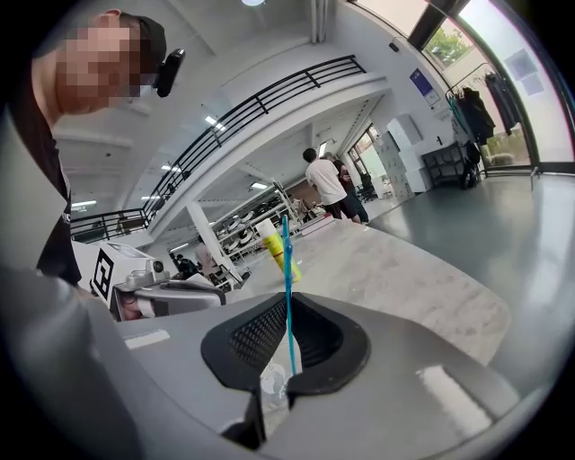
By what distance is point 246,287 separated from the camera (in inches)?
25.56

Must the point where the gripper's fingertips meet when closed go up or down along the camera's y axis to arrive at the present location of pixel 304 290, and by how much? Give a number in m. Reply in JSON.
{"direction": "down", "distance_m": 0.136}

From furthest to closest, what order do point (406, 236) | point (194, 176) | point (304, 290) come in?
point (194, 176), point (406, 236), point (304, 290)

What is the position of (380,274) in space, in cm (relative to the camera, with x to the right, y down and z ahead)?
(21.1, 10.9, 27.4)

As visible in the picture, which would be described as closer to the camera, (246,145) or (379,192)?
(246,145)

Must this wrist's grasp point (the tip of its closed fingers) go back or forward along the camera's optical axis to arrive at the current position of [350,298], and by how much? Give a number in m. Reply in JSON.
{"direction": "forward", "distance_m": 0.155}

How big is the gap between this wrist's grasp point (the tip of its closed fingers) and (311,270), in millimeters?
394

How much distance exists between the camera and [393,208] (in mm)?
2589

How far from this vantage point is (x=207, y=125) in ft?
13.479

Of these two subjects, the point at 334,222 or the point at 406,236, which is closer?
the point at 334,222

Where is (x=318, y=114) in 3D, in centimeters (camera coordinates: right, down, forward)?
(54.1, -214.8, 212.0)

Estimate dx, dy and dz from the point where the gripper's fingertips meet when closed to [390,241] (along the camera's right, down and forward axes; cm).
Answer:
(32.0, -1.1, 26.2)

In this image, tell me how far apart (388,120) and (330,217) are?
364.6 centimetres

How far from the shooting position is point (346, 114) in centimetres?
295.1

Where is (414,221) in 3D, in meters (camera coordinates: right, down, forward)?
(1.861, -0.093, 1.615)

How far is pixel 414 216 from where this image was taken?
171.4 cm

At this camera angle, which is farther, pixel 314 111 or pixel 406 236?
pixel 314 111

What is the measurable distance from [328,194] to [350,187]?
76.7cm

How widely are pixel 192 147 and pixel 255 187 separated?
2311mm

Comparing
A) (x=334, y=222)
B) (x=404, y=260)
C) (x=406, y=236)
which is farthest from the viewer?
(x=406, y=236)

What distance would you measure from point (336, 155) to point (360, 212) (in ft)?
13.193

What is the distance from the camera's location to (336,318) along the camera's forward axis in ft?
0.201

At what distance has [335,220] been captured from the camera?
0.967 m

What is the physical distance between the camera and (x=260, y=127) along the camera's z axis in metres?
2.216

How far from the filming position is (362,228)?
0.578 meters

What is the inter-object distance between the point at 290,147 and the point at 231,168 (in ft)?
6.324

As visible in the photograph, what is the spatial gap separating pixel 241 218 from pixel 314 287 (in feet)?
9.700
